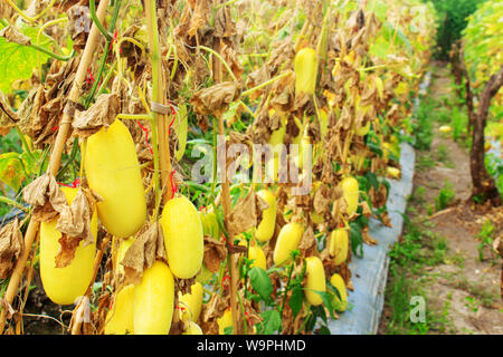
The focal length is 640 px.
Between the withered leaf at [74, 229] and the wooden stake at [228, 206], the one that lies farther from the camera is the wooden stake.
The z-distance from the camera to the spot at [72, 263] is 1091 mm.
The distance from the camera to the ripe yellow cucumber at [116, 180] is 1099 mm.
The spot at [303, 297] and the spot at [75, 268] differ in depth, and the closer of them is the spot at [75, 268].
